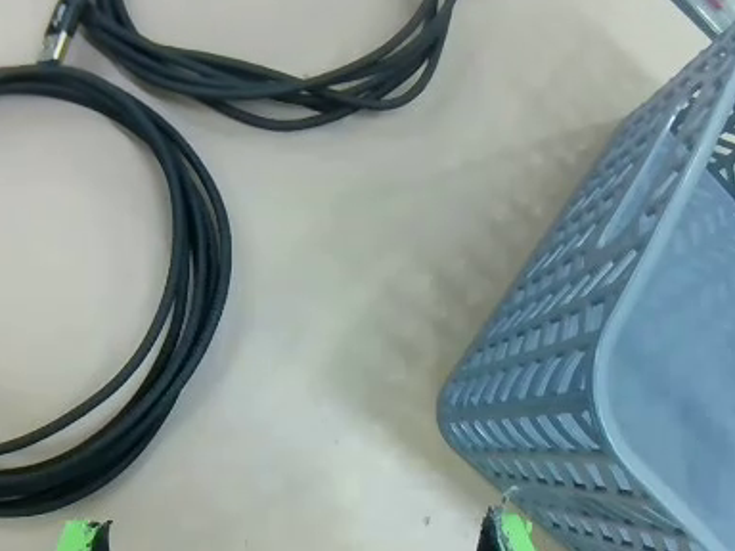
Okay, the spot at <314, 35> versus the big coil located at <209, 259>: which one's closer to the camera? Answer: That's the big coil located at <209, 259>.
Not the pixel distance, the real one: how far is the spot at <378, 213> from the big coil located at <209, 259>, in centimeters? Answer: I'd say 7.2 centimeters.
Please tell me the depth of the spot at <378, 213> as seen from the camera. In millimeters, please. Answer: Its depth is about 278 millimeters.
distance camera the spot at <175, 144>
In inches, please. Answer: I'd say 9.8 inches.
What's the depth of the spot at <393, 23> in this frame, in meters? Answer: Maybe 0.302 meters.
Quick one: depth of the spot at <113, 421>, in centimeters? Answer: Depth: 22.5 centimeters.
